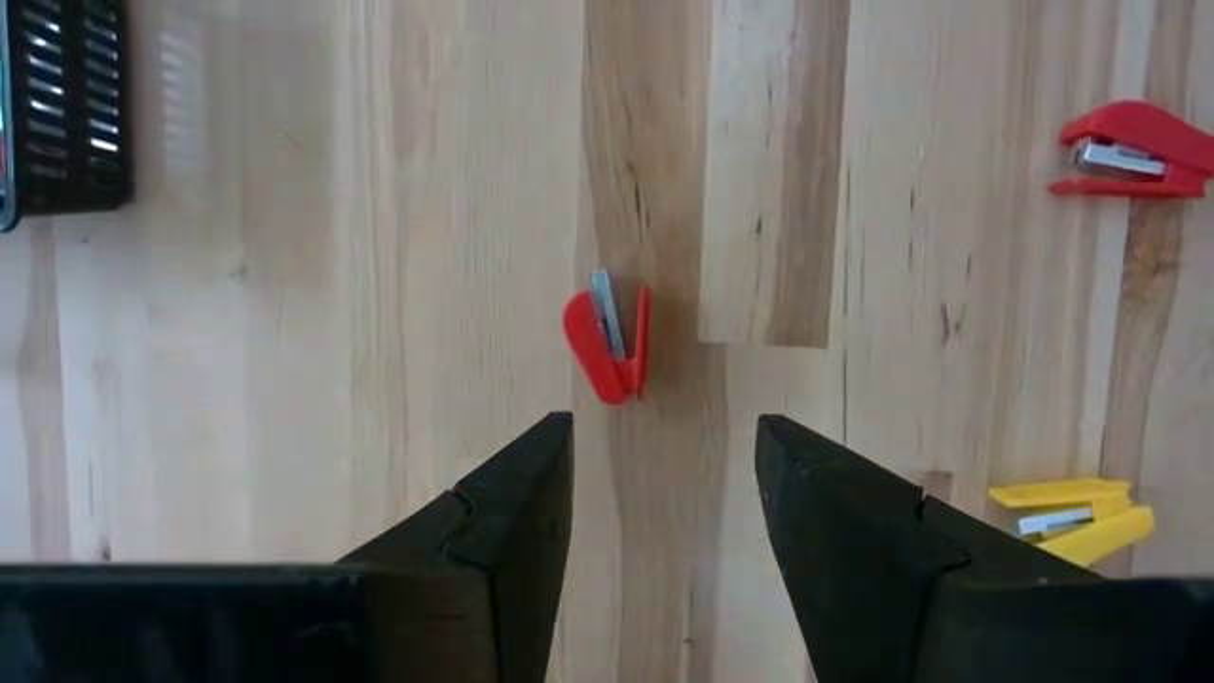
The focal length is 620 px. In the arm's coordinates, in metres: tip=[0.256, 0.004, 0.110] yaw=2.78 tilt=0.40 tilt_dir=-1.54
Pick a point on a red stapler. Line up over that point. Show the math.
Red stapler: pixel (1135, 145)
Going straight down, the gripper lands at: (690, 406)
Error right in the image ≈ 0.129 m
Error up in the image ≈ 0.079 m
Image right, in the arm's axes = (cos(yaw), sin(yaw)) = (cos(2.78), sin(2.78)) = (-0.935, 0.354)
Image up, in the arm's axes = (-sin(yaw), cos(yaw)) = (-0.354, -0.935)
Move = error right × image right + error up × image up = 0.129 × (-0.935, 0.354) + 0.079 × (-0.354, -0.935) = (-0.149, -0.028) m
Goal = tip + move = (0.256, 0.004) + (-0.149, -0.028) = (0.107, -0.024) m
Distance to move = √((-0.149)² + (-0.028)²) = 0.152 m
Lined up already (within 0.02 m)? 0.152 ≥ 0.02, so no
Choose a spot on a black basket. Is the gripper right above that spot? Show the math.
Black basket: pixel (65, 158)
Going straight down, the gripper lands at: (690, 406)
Error right in the image ≈ -0.212 m
Error up in the image ≈ 0.088 m
Image right, in the arm's axes = (cos(yaw), sin(yaw)) = (cos(2.78), sin(2.78)) = (-0.935, 0.354)
Image up, in the arm's axes = (-sin(yaw), cos(yaw)) = (-0.354, -0.935)
Move = error right × image right + error up × image up = -0.212 × (-0.935, 0.354) + 0.088 × (-0.354, -0.935) = (0.167, -0.157) m
Goal = tip + move = (0.256, 0.004) + (0.167, -0.157) = (0.423, -0.153) m
Distance to move = √(0.167² + (-0.157)²) = 0.229 m
Lined up (within 0.02 m)? 0.229 ≥ 0.02, so no
